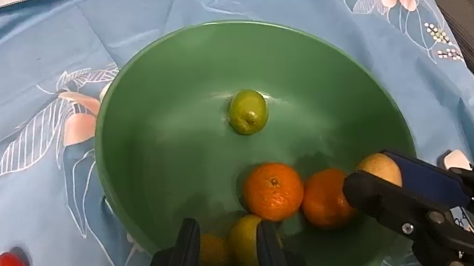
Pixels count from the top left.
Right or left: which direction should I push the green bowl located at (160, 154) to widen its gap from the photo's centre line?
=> left
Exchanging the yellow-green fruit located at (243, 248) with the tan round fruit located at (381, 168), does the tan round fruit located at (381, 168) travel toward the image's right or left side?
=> left
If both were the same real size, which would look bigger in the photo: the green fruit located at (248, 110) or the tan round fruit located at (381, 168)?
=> the tan round fruit
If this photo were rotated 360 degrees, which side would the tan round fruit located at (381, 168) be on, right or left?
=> right
